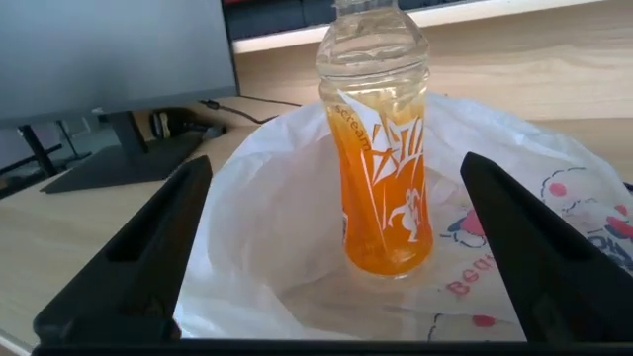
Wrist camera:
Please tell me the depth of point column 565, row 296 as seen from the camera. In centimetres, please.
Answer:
7.1 cm
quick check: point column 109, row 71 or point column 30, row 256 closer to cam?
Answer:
Point column 30, row 256
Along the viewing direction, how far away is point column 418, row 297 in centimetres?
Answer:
23.2 cm
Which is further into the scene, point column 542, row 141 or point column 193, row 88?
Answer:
Point column 193, row 88
